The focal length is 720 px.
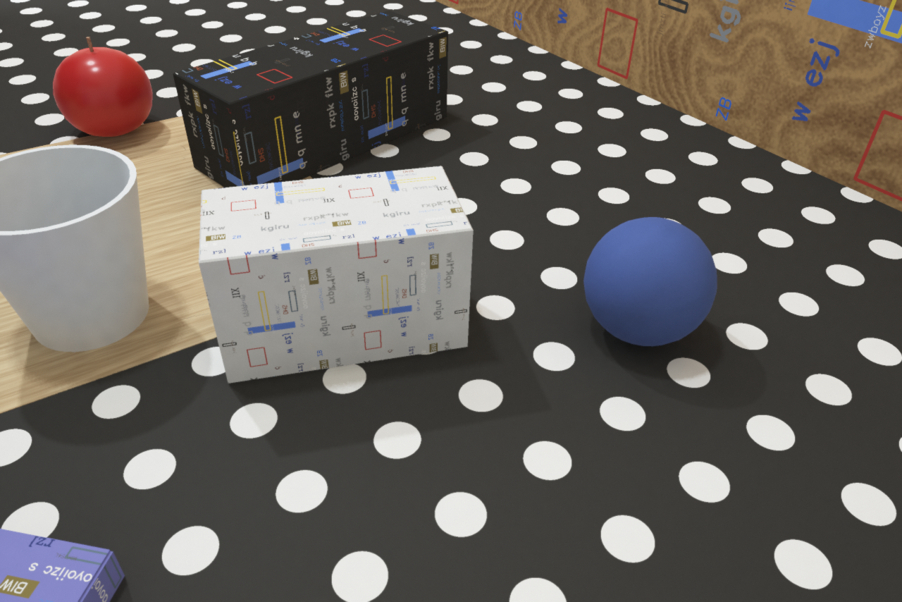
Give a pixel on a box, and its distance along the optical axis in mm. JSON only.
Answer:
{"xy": [335, 271], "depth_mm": 331}

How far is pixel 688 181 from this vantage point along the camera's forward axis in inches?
20.71

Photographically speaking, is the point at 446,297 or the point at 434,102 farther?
the point at 434,102

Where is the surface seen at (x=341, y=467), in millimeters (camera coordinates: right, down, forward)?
(-49, 74, 320)

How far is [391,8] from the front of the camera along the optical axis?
82.1 cm

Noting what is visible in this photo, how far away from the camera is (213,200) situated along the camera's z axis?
34.9cm

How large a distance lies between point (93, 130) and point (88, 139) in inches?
0.95

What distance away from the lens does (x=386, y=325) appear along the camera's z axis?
358 millimetres

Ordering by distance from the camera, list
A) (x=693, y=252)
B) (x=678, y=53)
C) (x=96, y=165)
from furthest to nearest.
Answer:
(x=678, y=53)
(x=96, y=165)
(x=693, y=252)

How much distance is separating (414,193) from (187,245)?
172 mm

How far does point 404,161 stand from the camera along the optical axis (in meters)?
0.541

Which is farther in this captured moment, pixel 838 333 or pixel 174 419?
pixel 838 333

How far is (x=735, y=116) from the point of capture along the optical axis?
22.78 inches

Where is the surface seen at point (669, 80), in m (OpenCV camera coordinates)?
(0.187, -0.189, 0.617)

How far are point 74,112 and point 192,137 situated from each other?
9.9 centimetres

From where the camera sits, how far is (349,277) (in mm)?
335

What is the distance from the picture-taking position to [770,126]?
55.7cm

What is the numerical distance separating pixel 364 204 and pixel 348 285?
1.62 inches
